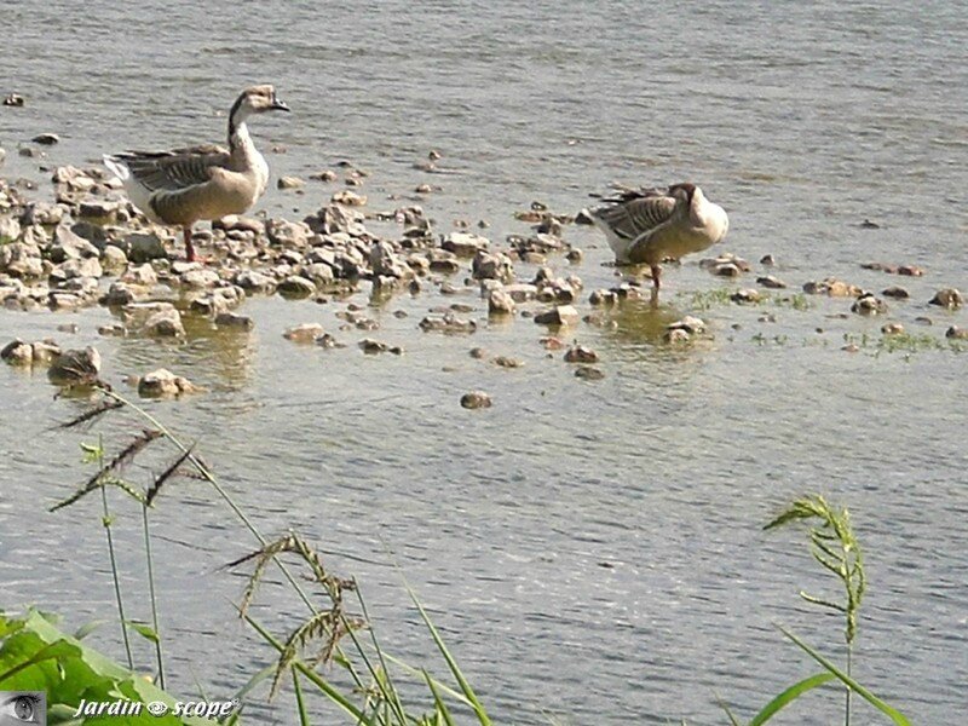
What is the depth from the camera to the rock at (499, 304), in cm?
1900.0
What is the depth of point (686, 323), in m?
18.88
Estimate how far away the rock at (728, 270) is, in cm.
2150.8
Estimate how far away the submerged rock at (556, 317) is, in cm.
1882.8
